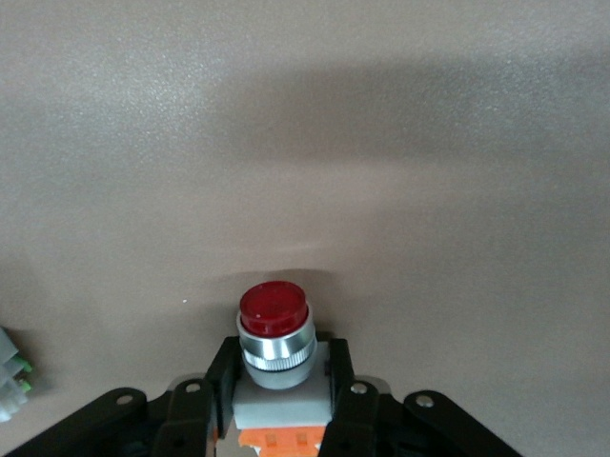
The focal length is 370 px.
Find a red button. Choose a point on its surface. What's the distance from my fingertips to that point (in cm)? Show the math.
Where the fingertips would meet: pixel (284, 372), depth ≈ 16.4 cm
Red button: pixel (274, 307), depth ≈ 12.9 cm
Forward = object depth − fingertip depth = 12.9 − 16.4 = -3.5 cm
Right of the fingertips ≈ -0.2 cm
Down from the fingertips ≈ -3.6 cm
Straight-line distance = √(forward² + right² + down²) = √((-3.5)² + (-0.2)² + (-3.6)²) = 5.0 cm
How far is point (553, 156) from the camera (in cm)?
13.2
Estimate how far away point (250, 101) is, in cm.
12.6
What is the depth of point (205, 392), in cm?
11.5
